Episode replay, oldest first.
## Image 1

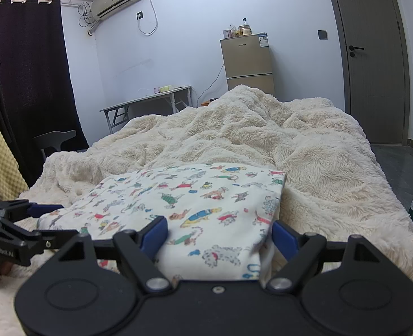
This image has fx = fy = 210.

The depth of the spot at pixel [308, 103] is 88.4 cm.
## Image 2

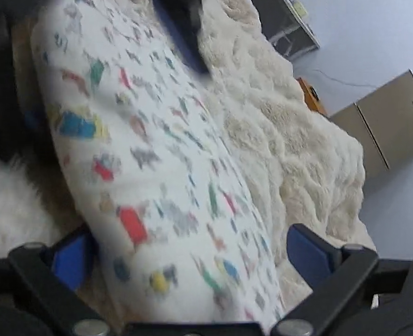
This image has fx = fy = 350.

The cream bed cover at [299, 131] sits 63.1 cm from the camera.
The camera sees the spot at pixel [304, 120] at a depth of 65.6 cm.
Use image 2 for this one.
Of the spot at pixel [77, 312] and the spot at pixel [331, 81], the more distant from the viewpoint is the spot at pixel [331, 81].
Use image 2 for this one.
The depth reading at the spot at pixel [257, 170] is 45.9 cm.
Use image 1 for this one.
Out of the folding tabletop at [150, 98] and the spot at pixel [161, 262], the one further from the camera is the folding tabletop at [150, 98].
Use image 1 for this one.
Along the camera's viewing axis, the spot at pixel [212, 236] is 10.9 cm out.
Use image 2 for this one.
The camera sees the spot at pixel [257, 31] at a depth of 136.7 cm.
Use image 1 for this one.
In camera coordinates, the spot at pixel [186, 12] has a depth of 181.5 cm.
